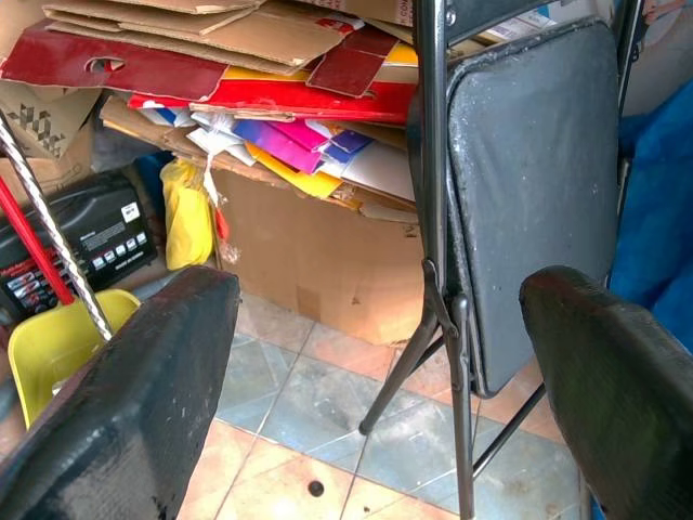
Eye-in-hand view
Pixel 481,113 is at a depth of 16.8 in.
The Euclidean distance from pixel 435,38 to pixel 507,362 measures 15.0 in.
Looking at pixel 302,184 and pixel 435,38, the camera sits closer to pixel 435,38.
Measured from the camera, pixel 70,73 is 19.5 in away.
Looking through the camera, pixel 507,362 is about 21.4 in away.
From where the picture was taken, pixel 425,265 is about 17.7 in away.
